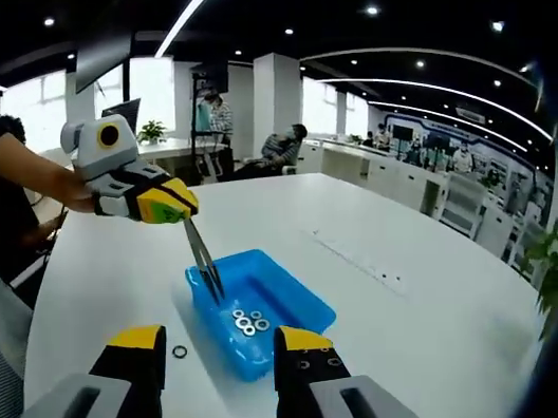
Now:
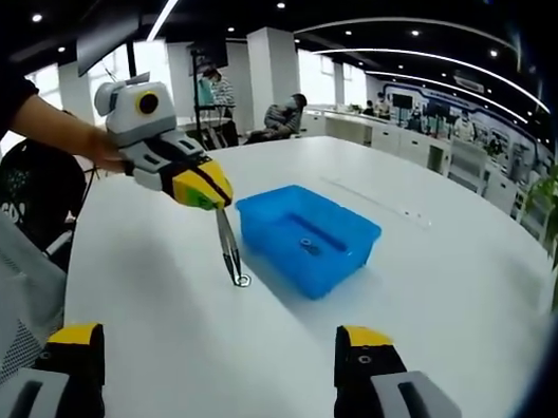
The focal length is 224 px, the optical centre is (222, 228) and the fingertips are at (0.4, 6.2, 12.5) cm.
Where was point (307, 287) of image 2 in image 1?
[240, 371]
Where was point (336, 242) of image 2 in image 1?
[290, 316]
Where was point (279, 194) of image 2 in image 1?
[241, 258]
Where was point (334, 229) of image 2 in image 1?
[291, 303]
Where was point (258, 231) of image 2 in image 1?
[209, 299]
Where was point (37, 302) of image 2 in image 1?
[6, 335]
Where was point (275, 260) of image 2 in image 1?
[217, 334]
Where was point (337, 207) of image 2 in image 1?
[295, 283]
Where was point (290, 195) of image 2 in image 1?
[252, 260]
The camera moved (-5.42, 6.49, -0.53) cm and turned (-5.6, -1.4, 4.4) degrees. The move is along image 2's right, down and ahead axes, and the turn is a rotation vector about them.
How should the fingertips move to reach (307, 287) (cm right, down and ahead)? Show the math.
In image 1: (240, 371)
Lens distortion: significant, but it mostly cancels in the depth
Corrected for the turn = (240, 371) rotated by (5.6, 1.4, -4.4) degrees = (254, 340)
Disparity in x = 254 - 307 = -53 px
Pixels from centre = 254 - 222 = 32 px
Depth = (focal length * move right - pixels from centre * move ahead) / disparity = (224 * (-5.42) - 32 * (-0.53)) / (-53) = (-1214.08 - (-16.96)) / (-53) = -1197.12 / (-53) = 22.6 cm
Right of the camera: about 9.2 cm
Down from the camera: about 6.5 cm
Offset = (right, down, depth) - fingertips = (9.2, 6.5, 22.6) - (0.4, 6.2, 12.5) = (8.8, 0.3, 10.1) cm
Between the fingers? no
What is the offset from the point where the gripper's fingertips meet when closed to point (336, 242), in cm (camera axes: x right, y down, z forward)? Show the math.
In image 1: (290, 316)
Lens distortion: too large to triangulate
Estimated depth: about 28.6 cm
Right of the camera: about 16.1 cm
Down from the camera: about 2.0 cm
Offset = (right, down, depth) - fingertips = (16.1, 2.0, 28.6) - (0.4, 6.2, 12.5) = (15.7, -4.2, 16.1) cm
Between the fingers? no
